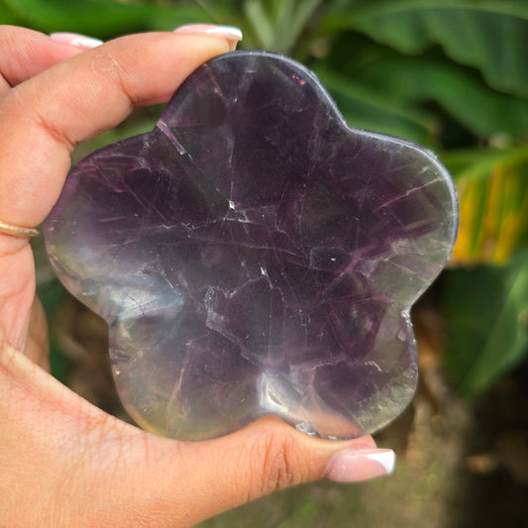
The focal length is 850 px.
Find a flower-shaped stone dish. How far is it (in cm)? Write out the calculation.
Pixel: (257, 257)
Edge pixels: (66, 182), (408, 316)
Span in pixels = √((408 - 66)² + (316 - 182)²) = 367 px
Real span ≈ 8.4 cm
Depth = focal length × real span / span in pixels = 850 × 8.4 / 367 = 19.5 cm
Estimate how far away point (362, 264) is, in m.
0.19
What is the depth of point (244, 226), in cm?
19.3
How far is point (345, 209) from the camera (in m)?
0.19
